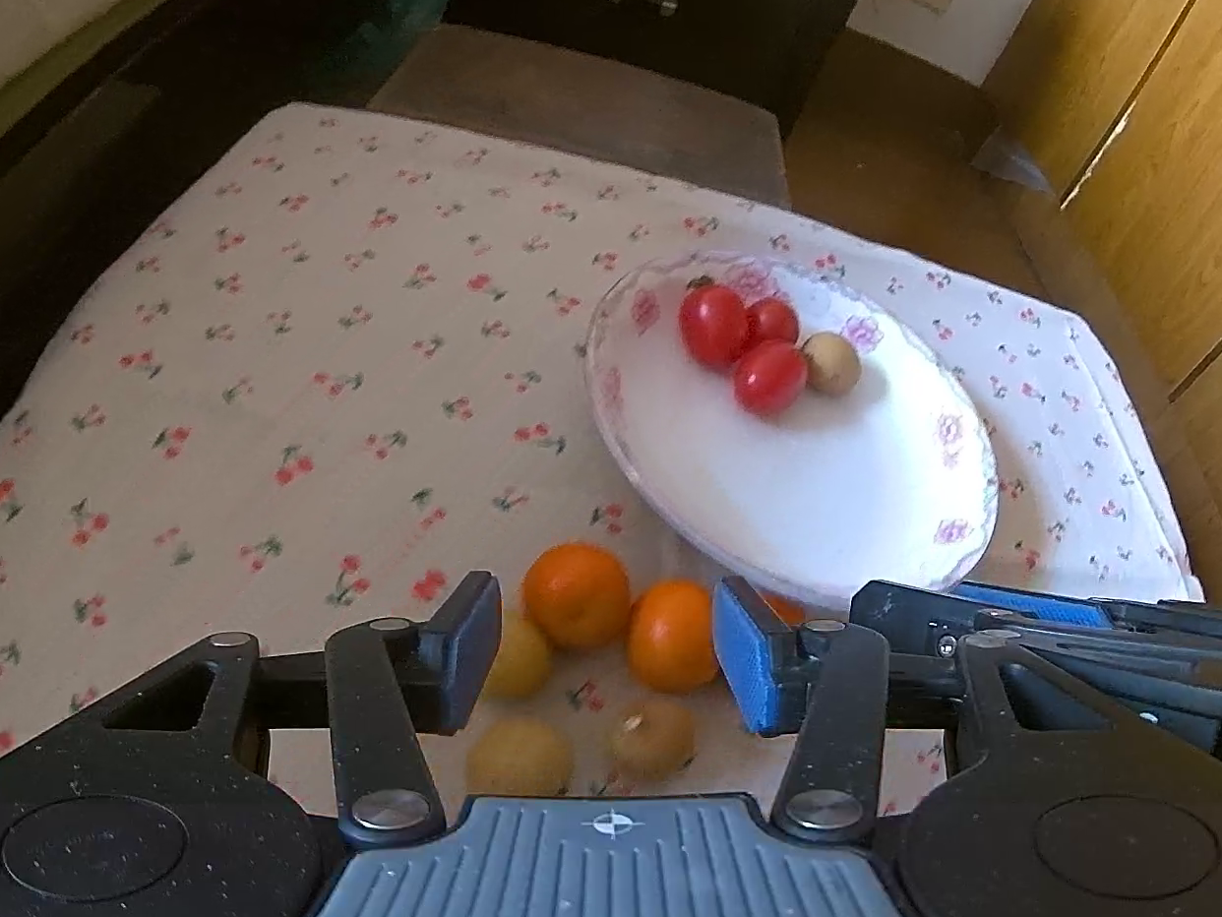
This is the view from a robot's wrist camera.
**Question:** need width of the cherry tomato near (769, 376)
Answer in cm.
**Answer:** 3.4

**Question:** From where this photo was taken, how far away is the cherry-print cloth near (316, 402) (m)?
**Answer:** 0.255

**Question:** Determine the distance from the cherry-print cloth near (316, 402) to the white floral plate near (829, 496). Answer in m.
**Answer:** 0.203

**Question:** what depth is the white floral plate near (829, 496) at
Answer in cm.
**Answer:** 29.0

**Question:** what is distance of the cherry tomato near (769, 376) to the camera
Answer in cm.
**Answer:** 29.5

